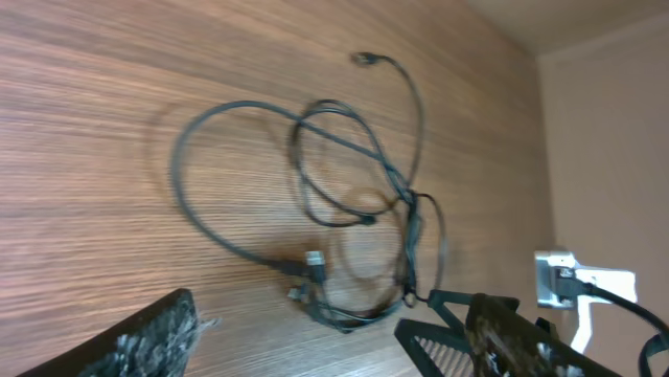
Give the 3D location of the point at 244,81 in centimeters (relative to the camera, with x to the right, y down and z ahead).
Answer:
(-7.5, -8.8, 27.7)

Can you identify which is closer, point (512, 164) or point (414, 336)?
point (414, 336)

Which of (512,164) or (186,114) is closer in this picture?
(186,114)

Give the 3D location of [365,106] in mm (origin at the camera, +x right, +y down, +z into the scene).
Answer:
(33, -90, 367)

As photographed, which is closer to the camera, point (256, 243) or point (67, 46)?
point (67, 46)

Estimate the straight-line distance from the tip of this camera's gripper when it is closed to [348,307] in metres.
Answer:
0.24

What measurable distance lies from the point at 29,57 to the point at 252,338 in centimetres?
23.0

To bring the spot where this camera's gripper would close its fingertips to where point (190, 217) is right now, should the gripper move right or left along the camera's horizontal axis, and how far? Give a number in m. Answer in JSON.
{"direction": "left", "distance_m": 0.101}

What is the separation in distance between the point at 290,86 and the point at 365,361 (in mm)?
273

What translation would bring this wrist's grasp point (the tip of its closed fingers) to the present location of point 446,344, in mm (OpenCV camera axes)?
(76, 70, 132)

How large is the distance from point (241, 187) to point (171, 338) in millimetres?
192

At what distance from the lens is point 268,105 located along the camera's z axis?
288 mm

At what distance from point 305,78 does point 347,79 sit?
0.06 meters

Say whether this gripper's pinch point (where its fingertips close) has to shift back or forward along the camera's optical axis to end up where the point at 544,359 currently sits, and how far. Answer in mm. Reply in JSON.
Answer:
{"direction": "back", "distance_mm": 32}

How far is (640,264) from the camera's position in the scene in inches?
23.74

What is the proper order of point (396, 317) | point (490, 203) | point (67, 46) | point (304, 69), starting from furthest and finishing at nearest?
1. point (490, 203)
2. point (396, 317)
3. point (304, 69)
4. point (67, 46)

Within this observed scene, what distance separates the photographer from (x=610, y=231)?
63.8cm

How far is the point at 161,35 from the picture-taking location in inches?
9.40

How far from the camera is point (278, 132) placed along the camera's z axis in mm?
293

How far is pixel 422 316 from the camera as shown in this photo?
0.40 m

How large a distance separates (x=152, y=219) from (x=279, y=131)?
12.4 centimetres

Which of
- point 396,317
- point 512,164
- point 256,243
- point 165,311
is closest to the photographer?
point 165,311

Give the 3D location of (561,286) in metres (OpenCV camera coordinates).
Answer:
(0.155, 0.066, 0.230)

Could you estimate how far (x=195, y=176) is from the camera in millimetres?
244

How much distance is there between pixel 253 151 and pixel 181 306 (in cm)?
20.1

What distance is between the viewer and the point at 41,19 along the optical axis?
0.643 feet

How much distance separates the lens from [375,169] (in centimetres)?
36.8
